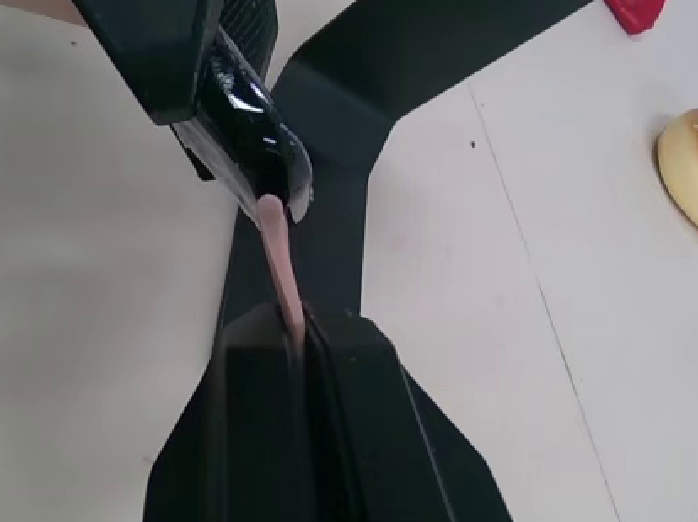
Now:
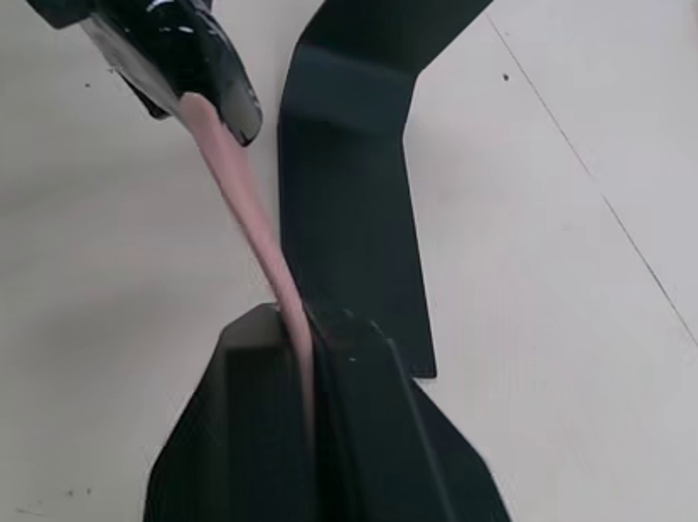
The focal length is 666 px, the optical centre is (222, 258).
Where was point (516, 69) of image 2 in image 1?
[483, 139]
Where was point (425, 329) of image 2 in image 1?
hidden
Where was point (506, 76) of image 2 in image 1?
[474, 143]
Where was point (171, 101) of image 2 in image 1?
moved
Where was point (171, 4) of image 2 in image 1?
moved
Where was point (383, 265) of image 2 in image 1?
[325, 291]
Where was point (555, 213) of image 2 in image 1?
[490, 280]
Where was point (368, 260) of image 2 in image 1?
[312, 282]
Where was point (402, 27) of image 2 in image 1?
[393, 70]
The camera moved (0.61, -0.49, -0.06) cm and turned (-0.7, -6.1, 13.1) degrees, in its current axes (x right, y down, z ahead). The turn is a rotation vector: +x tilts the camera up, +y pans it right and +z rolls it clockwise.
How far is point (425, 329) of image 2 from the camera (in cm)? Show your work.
Match in image 1: hidden, so can't triangulate
Depth ≈ 21.3 cm
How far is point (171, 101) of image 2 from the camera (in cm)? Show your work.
Match in image 1: it moved, so can't triangulate
Depth ≈ 8.3 cm
